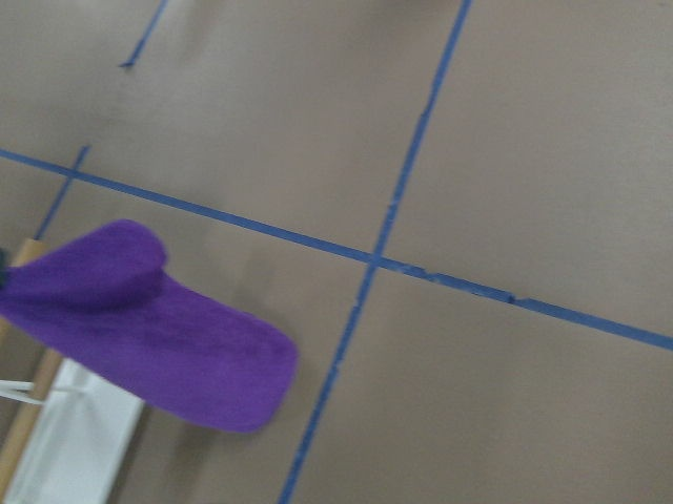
Can you tell how far the spot at (196,172) is from the camera, in cm? Round it. Leave out the unit.
55
I want to know how far the spot at (362,256) is from the spot at (130,479). Report lengths in cm. Round it. Leave out the unit.
30
What distance separates the spot at (595,243) from the camera, in cm? Round it. Leave out the unit.
42
Say which is more distant from the camera: the spot at (610,469) or the spot at (330,124).
spot at (330,124)
Give the depth of the spot at (130,479) relative to the camera. Report lengths in cm. Round it. Leave out the unit.
46
Estimate the true distance between the spot at (196,172) and the spot at (610,469). Report lengths in cm. Round it. Leave out the unit.
48
the depth at the spot at (362,256), in cm? Round it. Leave out the unit.
47
